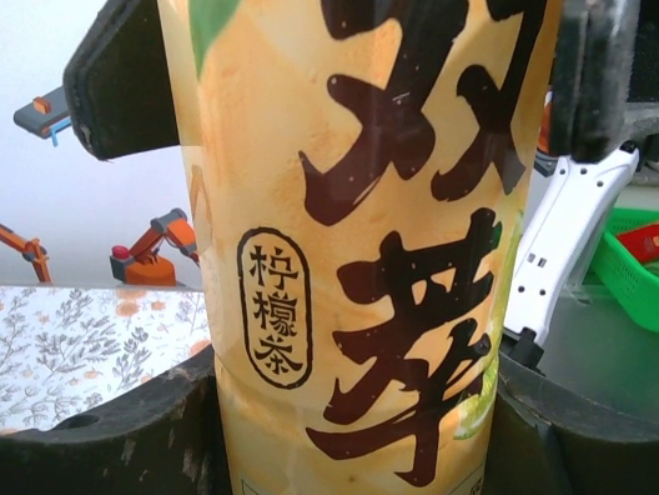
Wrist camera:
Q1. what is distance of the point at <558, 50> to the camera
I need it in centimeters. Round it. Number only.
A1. 5

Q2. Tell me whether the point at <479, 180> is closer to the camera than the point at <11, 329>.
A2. yes

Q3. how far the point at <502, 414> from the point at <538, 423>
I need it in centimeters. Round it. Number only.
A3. 1

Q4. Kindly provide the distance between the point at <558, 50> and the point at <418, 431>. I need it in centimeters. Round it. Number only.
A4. 6

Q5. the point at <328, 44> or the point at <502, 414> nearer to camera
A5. point at <328, 44>

